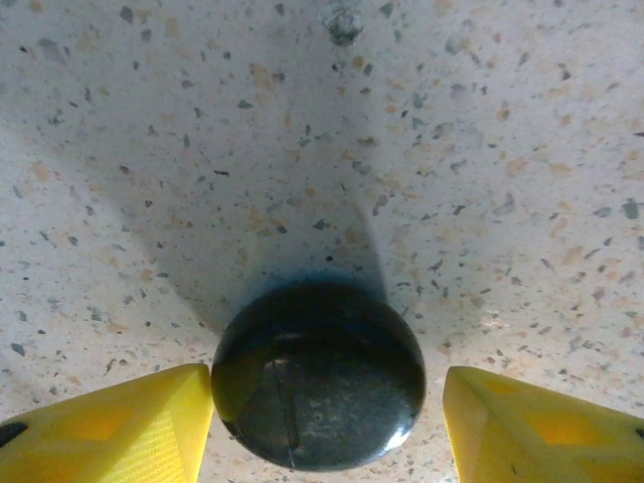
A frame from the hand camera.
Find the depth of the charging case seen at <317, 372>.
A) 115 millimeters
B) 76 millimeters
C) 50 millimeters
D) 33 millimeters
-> B) 76 millimeters
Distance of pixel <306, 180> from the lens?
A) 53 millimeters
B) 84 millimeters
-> B) 84 millimeters
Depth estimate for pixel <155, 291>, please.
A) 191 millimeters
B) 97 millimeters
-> B) 97 millimeters
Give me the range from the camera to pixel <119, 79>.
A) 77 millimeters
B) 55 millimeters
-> A) 77 millimeters
